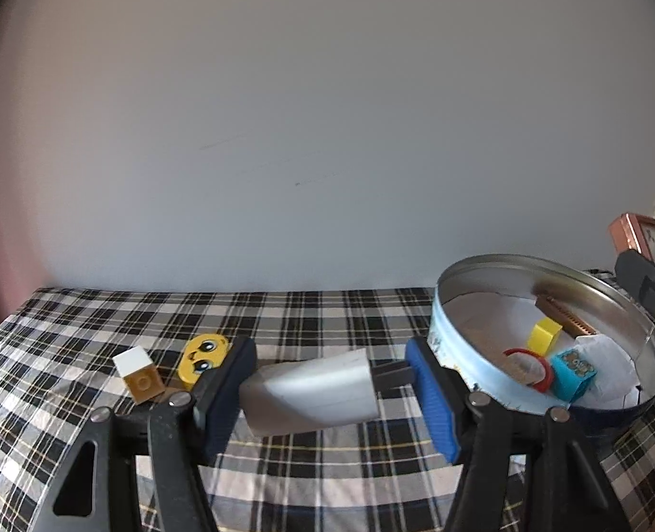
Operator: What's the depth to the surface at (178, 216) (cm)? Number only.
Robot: 31.6
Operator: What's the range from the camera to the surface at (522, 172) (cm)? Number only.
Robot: 31.0
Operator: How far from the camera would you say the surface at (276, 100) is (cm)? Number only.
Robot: 27.1
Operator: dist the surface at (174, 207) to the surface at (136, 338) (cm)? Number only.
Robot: 15.8
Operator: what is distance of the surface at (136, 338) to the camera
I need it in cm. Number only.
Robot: 25.5
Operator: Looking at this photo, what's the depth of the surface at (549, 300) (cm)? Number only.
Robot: 28.1
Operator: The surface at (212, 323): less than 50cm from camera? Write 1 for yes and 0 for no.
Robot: 1
